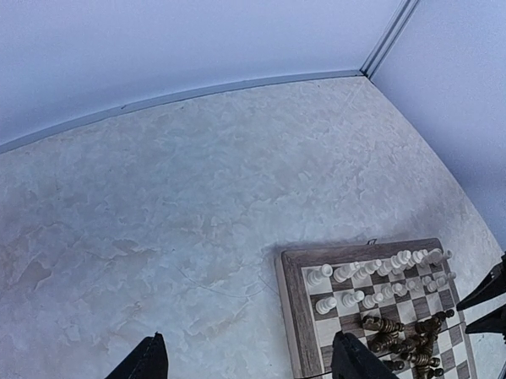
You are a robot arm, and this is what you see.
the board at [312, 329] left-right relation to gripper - Right
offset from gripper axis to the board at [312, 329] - 71 millimeters right, 160 millimeters down
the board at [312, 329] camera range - 291 millimeters
